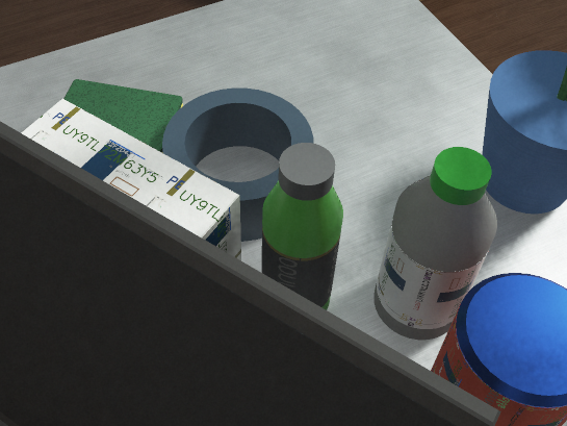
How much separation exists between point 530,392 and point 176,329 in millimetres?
170

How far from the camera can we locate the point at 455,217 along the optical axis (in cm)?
39.7

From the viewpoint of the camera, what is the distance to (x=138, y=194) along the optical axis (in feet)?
1.40

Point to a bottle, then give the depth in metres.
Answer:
(303, 223), 0.402 metres

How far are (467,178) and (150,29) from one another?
38.3cm

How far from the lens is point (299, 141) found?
52.2 centimetres

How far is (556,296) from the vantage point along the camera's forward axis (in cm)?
37.9

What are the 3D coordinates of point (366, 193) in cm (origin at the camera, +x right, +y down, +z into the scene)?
(6.3, -1.5, 55.7)

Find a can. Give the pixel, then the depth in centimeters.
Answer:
(523, 356), 35.8 centimeters

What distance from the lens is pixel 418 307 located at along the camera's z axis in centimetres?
45.3

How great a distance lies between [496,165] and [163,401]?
1.013 feet

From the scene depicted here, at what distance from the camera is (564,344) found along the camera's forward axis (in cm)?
36.3

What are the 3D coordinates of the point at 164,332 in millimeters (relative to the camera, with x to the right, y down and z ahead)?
(-49, 50, 305)

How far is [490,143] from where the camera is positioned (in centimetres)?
52.2

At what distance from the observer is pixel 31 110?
59.8cm
